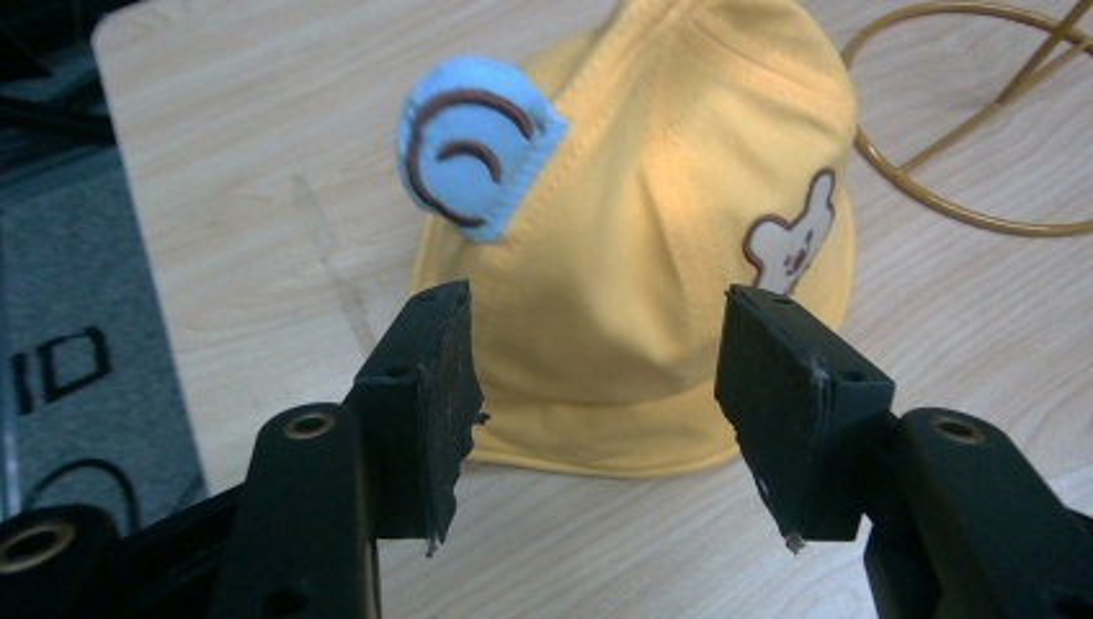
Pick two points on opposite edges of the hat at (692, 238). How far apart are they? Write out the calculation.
Real size ≈ 20.1 cm
Edges: (421, 238), (854, 238)
Apparent size = 854 - 421 = 433 px
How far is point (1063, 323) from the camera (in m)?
0.24
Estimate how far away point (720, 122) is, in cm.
16.7
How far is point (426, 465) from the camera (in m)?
0.08
